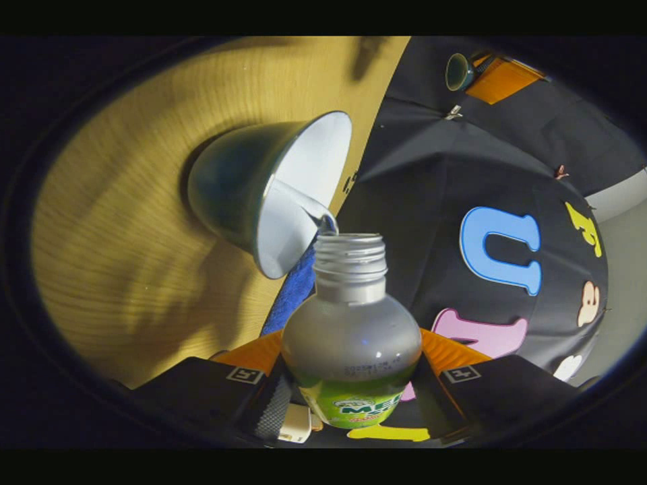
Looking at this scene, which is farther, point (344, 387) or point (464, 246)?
point (464, 246)

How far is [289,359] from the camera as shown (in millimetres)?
86

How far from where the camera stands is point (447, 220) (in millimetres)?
496

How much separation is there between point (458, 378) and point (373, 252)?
7.7cm

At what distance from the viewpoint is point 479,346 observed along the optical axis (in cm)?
31.8

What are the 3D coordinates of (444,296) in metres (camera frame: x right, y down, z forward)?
(0.285, 0.141, 0.407)

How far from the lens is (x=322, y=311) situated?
0.289 feet

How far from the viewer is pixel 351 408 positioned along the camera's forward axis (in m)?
0.07

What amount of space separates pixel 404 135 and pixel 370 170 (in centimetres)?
19.5

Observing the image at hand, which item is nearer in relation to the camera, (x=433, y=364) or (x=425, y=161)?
(x=433, y=364)

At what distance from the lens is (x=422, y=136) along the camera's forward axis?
20.37 inches

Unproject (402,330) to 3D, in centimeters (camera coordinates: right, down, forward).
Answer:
(3.6, 4.6, 8.2)

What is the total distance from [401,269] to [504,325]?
36.0 cm

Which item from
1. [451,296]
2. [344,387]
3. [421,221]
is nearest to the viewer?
[344,387]

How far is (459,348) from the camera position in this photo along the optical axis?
79mm

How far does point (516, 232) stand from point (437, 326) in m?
0.42

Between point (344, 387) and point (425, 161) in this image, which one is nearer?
point (344, 387)

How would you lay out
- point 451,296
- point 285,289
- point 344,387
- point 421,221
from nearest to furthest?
point 344,387
point 285,289
point 451,296
point 421,221

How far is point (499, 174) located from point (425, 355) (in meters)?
0.69

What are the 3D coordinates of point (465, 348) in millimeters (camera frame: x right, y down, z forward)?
(78, 67, 77)

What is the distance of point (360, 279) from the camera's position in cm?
8.4

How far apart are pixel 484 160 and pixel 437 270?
0.45 m

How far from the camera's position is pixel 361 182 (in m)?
0.65
